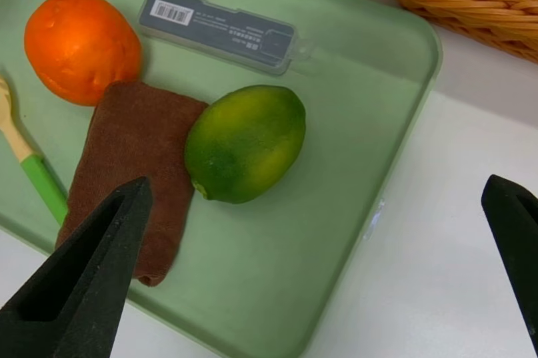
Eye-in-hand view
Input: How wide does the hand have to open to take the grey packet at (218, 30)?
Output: 3.7cm
